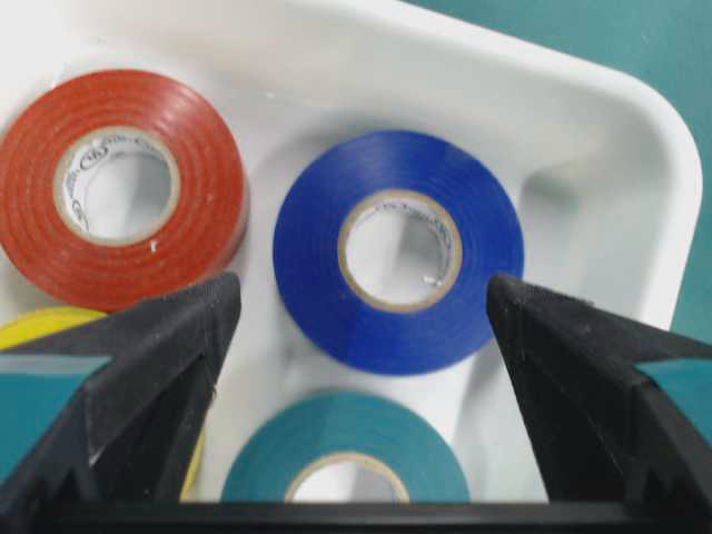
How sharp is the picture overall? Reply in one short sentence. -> The picture is slightly soft, but the main objects are easy to make out.
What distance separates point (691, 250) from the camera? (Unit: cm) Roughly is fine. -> about 24 centimetres
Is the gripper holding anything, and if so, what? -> No, nothing
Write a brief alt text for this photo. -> Colored tape rolls in a white bin
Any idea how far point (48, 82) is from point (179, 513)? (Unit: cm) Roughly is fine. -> about 19 centimetres
